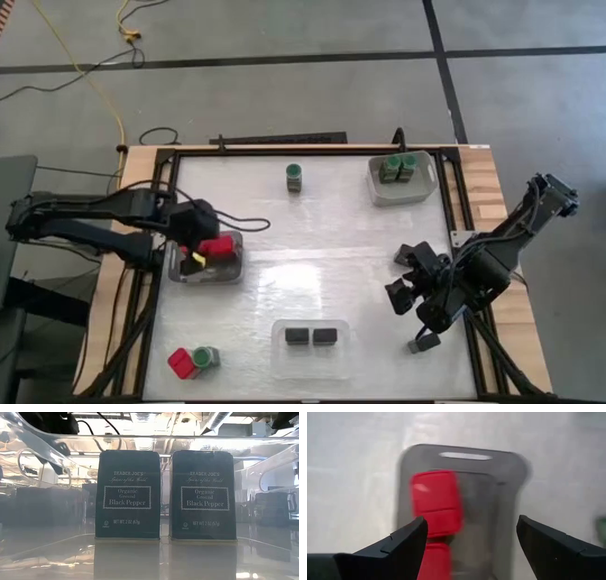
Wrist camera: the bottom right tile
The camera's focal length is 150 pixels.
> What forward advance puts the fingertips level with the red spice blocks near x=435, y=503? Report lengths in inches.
about 1.9 inches
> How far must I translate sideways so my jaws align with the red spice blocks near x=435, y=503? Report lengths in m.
0.033 meters left
